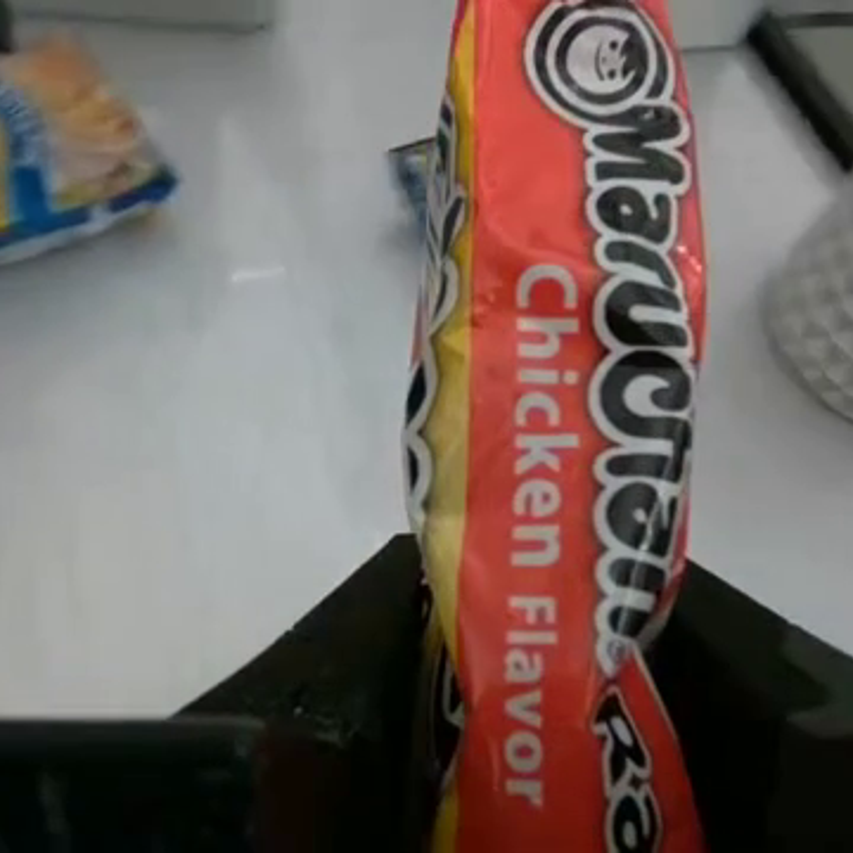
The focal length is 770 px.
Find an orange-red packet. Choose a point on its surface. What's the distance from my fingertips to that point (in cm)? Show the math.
Where the fingertips would meet: at (504, 561), depth ≈ 10.9 cm
Orange-red packet: at (560, 318), depth ≈ 7.0 cm
Ahead = object depth − fingertip depth = 7.0 − 10.9 = -3.9 cm
Right of the fingertips ≈ 0.1 cm
Down from the fingertips ≈ -2.9 cm
Straight-line distance = √(ahead² + right² + down²) = √((-3.9)² + 0.1² + (-2.9)²) = 4.9 cm
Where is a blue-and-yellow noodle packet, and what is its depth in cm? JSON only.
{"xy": [39, 167], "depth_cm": 34.8}
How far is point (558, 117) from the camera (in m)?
0.07
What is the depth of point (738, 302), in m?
0.42
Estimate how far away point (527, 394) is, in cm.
6.9
